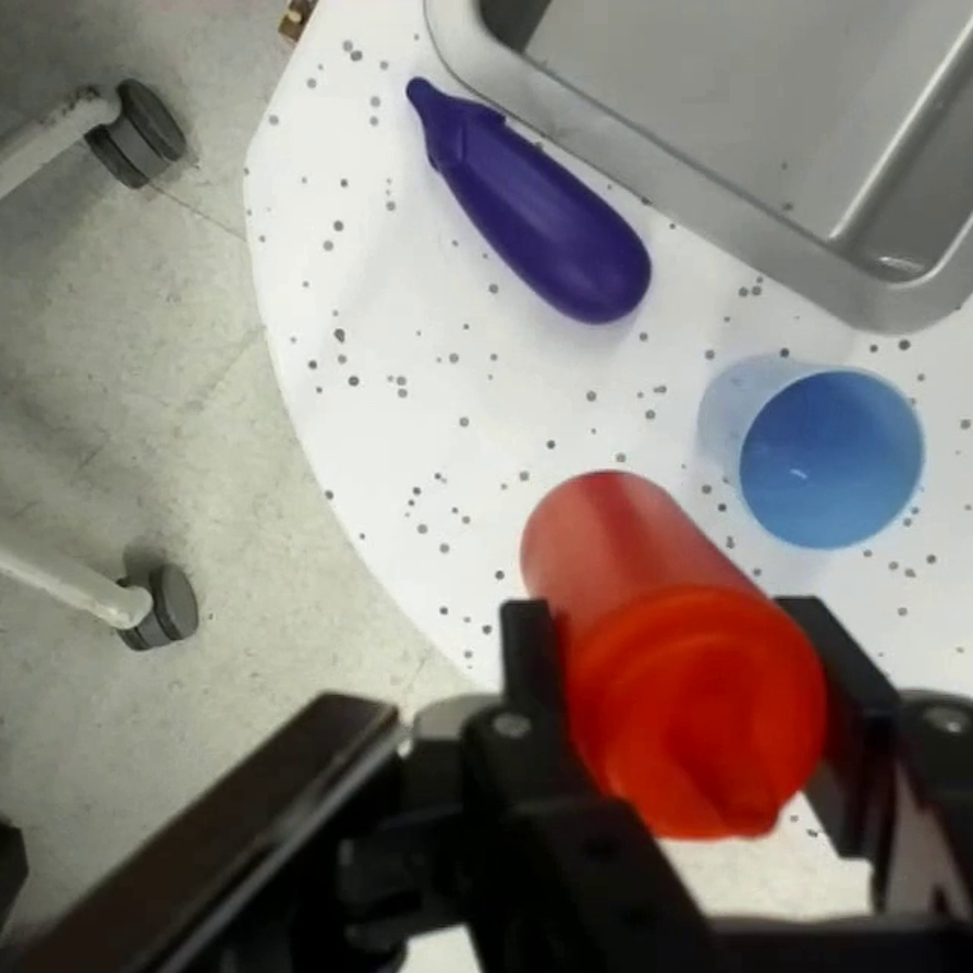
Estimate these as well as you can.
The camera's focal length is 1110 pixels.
Q1. gripper aperture needed for the purple toy eggplant?
A1. Around 28 mm

Q2. How long is the purple toy eggplant, as best you can tell?
A2. Around 88 mm

Q3. Quick one: the bottle or the blue cup, which is farther out from the camera?
A3. The blue cup

